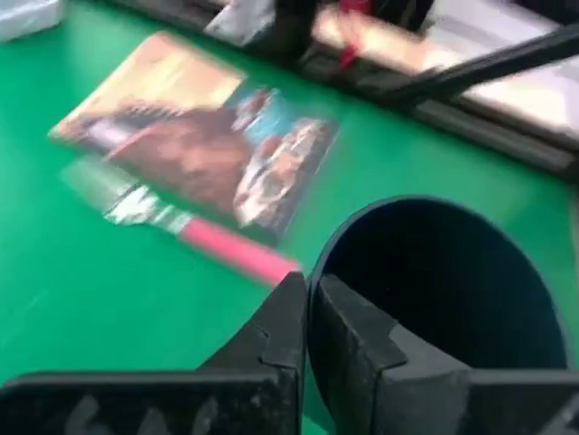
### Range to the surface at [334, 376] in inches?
3.2

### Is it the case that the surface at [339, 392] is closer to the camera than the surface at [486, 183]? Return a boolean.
True

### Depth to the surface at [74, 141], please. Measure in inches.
12.6

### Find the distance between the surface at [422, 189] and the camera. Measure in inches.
15.1

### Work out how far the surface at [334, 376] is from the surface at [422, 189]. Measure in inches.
12.9

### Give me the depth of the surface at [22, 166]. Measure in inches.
11.9

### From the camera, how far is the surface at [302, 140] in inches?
14.7

